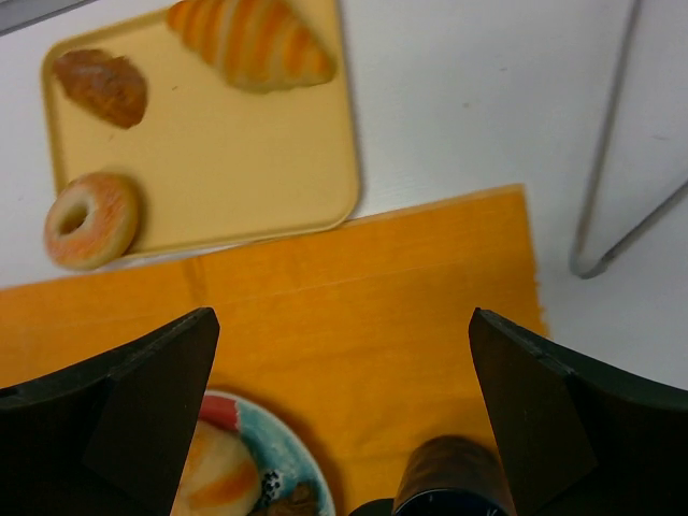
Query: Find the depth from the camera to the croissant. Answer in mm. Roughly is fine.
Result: Close to 326 millimetres.
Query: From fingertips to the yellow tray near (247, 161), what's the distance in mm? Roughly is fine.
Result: 264 millimetres away.
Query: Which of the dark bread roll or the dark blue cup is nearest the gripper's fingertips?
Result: The dark blue cup is nearer.
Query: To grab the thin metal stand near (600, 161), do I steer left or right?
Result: Hmm, right.
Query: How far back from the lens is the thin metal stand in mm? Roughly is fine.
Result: Around 308 millimetres.
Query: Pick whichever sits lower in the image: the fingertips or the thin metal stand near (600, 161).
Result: The fingertips are lower in the image.
